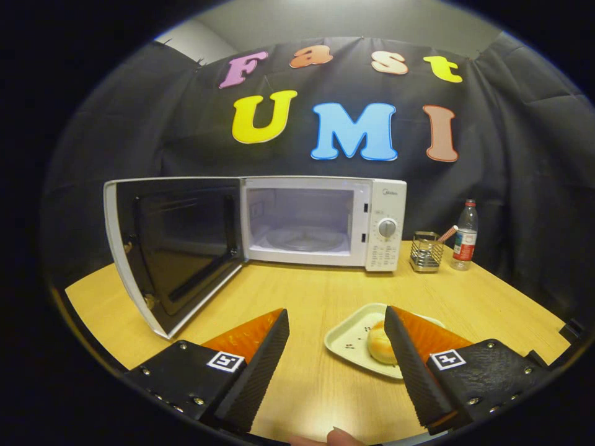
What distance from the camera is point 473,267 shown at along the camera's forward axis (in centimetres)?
39.2

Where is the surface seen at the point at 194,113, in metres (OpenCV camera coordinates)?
(-0.612, -0.691, 0.860)

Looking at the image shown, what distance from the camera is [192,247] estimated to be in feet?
1.081

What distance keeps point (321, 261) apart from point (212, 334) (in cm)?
29.9

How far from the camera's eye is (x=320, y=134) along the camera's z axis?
29.00 inches

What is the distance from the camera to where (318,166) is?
2.493ft

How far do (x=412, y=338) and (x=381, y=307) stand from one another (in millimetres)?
240

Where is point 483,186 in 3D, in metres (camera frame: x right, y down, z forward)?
(0.706, -0.182, 0.528)

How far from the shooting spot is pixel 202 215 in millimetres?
354

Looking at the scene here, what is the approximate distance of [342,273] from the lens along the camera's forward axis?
44.2 cm

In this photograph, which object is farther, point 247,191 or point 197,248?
point 247,191

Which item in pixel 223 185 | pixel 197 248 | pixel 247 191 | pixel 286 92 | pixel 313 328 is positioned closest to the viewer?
pixel 313 328

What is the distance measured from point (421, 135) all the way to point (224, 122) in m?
0.883

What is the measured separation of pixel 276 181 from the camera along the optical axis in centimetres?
42.8

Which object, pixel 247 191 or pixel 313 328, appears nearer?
pixel 313 328

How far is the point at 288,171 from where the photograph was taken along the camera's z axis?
79.5cm

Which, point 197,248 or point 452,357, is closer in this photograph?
point 452,357

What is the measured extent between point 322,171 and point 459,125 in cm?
65.1

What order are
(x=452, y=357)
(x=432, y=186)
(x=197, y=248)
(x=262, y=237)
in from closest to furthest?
1. (x=452, y=357)
2. (x=197, y=248)
3. (x=262, y=237)
4. (x=432, y=186)

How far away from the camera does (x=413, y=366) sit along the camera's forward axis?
0.060 metres

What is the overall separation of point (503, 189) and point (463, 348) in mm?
866

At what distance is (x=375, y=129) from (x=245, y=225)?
622 millimetres

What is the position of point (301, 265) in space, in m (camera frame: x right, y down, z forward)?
(0.008, 0.119, 0.492)
